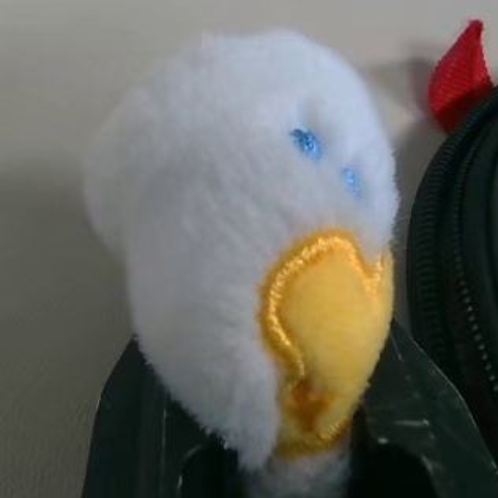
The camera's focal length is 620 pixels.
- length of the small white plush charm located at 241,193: 4.6 centimeters
